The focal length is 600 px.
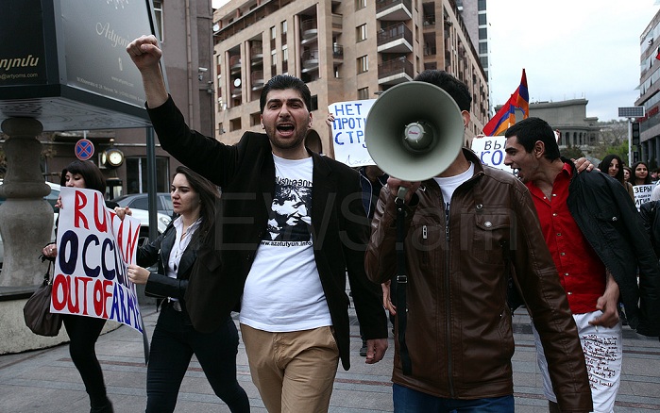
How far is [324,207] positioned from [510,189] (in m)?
0.82

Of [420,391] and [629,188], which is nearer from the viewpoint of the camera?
[420,391]

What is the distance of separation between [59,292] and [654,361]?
4961 mm

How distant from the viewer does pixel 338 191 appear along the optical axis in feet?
9.06

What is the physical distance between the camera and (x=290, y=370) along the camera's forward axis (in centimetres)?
255

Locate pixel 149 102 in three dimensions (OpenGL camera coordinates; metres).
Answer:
(-0.66, 0.38, -2.21)

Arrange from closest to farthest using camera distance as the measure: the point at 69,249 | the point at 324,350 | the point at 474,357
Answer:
1. the point at 474,357
2. the point at 324,350
3. the point at 69,249

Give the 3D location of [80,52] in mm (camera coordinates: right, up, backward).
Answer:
(-2623, 1624, -6316)

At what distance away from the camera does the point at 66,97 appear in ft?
19.1

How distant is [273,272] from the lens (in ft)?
8.46

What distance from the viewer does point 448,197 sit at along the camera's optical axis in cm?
223

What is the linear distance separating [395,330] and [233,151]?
3.39 feet

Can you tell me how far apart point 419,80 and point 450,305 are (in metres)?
0.84

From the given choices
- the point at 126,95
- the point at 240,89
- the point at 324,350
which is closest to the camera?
the point at 324,350

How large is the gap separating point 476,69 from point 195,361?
7565 centimetres

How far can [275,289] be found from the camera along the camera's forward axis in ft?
8.38

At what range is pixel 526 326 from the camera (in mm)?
6832

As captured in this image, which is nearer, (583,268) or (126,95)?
(583,268)

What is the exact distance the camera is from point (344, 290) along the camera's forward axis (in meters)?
2.70

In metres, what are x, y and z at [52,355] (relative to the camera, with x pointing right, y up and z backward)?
(-2.77, -1.49, -6.00)

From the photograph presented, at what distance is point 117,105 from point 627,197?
5502 mm

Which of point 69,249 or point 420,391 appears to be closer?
point 420,391

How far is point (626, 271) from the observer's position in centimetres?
288
